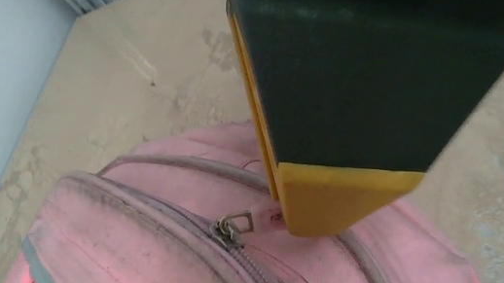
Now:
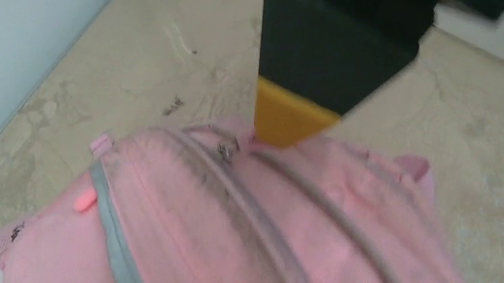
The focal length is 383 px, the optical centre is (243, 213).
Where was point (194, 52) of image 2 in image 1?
[152, 84]
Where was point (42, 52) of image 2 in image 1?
[9, 119]
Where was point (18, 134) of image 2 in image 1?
[2, 214]
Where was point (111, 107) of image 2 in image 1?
[83, 164]
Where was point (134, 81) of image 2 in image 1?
[100, 130]
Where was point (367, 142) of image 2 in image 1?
hidden
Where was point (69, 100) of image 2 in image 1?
[42, 166]
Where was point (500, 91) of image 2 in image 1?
hidden
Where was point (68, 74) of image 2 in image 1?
[36, 138]
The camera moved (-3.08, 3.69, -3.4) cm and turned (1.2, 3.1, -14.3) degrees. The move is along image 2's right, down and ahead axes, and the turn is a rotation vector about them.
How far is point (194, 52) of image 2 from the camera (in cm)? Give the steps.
Match in image 1: (152, 84)
Lens distortion: small
Without the rotation = (152, 84) rotated by (-1.2, -3.1, 14.3) degrees = (165, 70)
Disparity in x = 165 - 194 = -29 px
Pixels from centre = 165 - 243 = -78 px
Depth = (focal length * move right - pixels from centre * move ahead) / disparity = (383 * (-3.08) - (-78) * (-3.4)) / (-29) = (-1179.64 - 265.2) / (-29) = -1444.84 / (-29) = 49.8 cm
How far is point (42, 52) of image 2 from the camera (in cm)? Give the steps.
Match in image 1: (9, 119)
Lens distortion: small
Without the rotation = (9, 119) rotated by (-1.2, -3.1, 14.3) degrees = (12, 66)
Disparity in x = 12 - 42 = -30 px
Pixels from centre = 12 - 243 = -231 px
Depth = (focal length * move right - pixels from centre * move ahead) / disparity = (383 * (-3.08) - (-231) * (-3.4)) / (-30) = (-1179.64 - 785.4) / (-30) = -1965.04 / (-30) = 65.5 cm
